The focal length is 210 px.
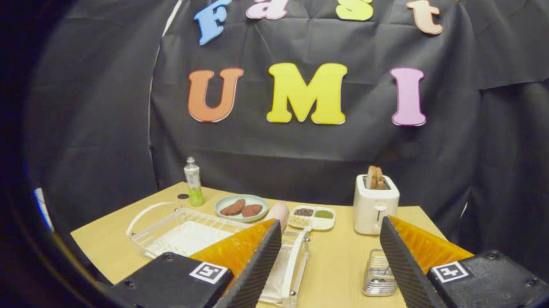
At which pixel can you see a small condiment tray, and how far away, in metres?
(312, 217), 0.679 metres

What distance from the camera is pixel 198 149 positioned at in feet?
3.471

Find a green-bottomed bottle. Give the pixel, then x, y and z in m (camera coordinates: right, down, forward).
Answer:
(193, 182), at (-0.326, 0.127, 0.766)

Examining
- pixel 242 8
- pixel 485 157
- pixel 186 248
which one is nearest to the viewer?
pixel 186 248

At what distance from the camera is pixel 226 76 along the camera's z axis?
37.89 inches

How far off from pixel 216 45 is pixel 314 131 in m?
0.761

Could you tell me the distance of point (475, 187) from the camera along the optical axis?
2.056 ft

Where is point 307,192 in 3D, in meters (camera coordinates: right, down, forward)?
(0.145, 0.209, 0.938)

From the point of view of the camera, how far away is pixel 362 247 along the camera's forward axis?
49.1 cm

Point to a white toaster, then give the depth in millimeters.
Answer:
(375, 206), 523 millimeters

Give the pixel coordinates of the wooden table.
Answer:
(333, 301)

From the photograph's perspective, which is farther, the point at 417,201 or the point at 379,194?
the point at 417,201

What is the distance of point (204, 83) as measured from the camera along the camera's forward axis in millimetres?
996

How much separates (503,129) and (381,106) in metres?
0.595

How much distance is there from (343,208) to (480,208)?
0.679m

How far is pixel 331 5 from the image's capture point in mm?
762

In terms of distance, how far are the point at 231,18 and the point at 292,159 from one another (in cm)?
96.9

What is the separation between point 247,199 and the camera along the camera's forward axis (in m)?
0.851

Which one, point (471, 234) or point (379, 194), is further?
point (471, 234)

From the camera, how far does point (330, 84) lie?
2.758ft

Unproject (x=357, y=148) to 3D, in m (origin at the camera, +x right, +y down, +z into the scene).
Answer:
(0.360, -0.027, 0.848)

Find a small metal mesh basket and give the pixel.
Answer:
(379, 275)
